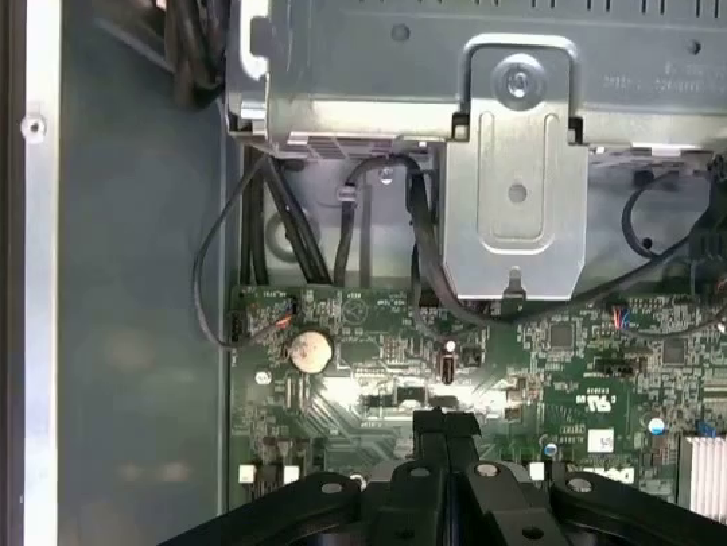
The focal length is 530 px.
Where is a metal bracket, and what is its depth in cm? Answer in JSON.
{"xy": [514, 189], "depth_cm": 18.0}
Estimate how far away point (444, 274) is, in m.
0.186
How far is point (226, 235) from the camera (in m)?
0.259
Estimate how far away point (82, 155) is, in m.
0.134
